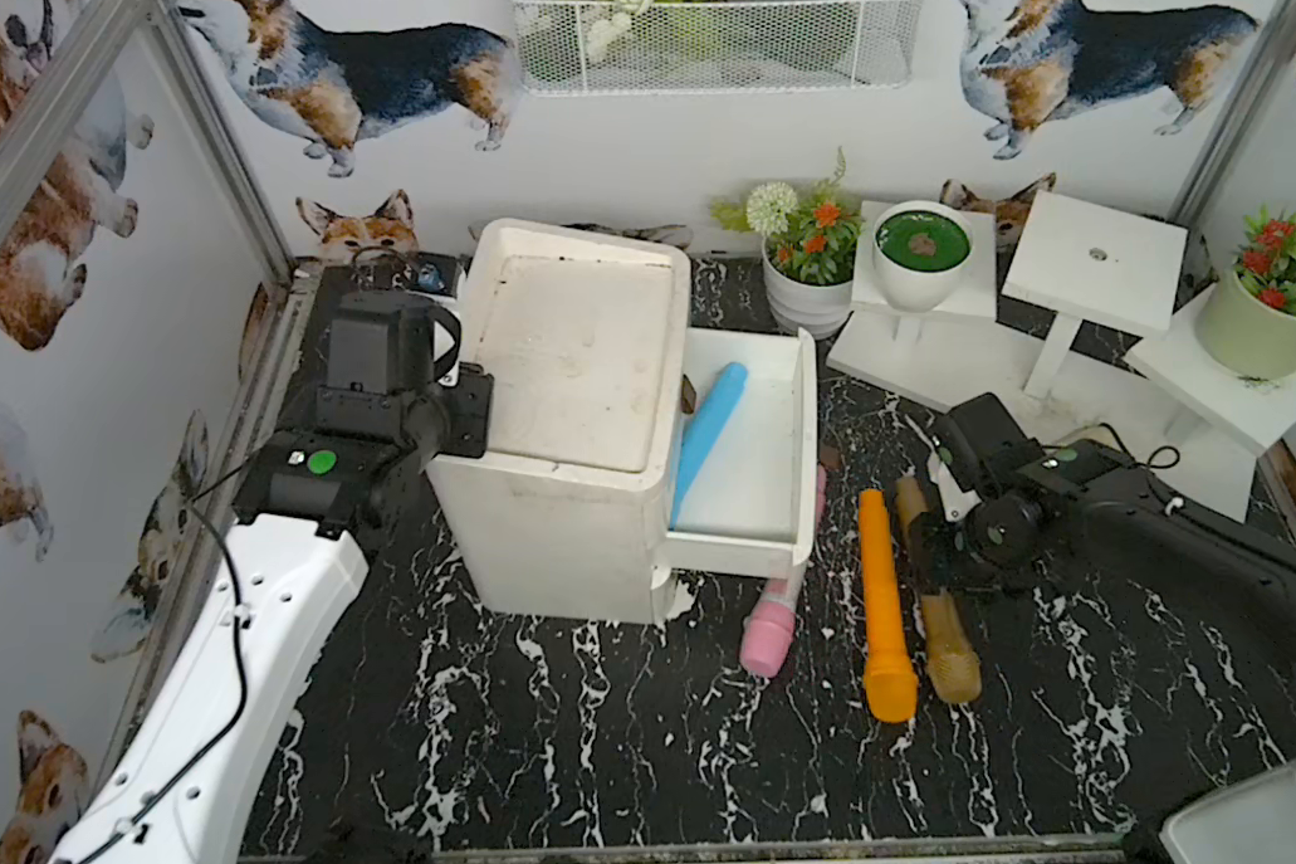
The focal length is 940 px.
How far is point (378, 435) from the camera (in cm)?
56.7
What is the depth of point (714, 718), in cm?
86.5
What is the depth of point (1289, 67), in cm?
103.1
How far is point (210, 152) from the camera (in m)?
1.09
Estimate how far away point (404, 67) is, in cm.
105.0
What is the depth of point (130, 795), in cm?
41.1
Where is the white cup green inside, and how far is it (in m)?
(920, 250), 0.925 m
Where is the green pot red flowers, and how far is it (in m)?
(1261, 321), 0.845 m
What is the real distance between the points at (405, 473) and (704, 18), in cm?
51.9
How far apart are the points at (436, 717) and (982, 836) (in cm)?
49.5
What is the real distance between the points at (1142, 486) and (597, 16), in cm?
60.2
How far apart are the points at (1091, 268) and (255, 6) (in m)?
0.90
